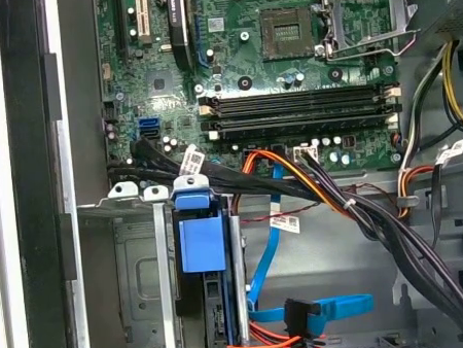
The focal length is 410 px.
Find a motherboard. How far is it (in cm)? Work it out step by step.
Location: (225, 69)
Opposite edges: (101, 77), (396, 77)
Span in pixels = 396 - 101 = 295 px
Physical span ≈ 24.5 cm
Distance from the camera = focal length × physical span / span in pixels = 410 × 24.5 / 295 = 34.1 cm
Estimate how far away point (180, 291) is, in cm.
20.8
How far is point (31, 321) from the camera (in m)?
0.19
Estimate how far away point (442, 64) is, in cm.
31.6
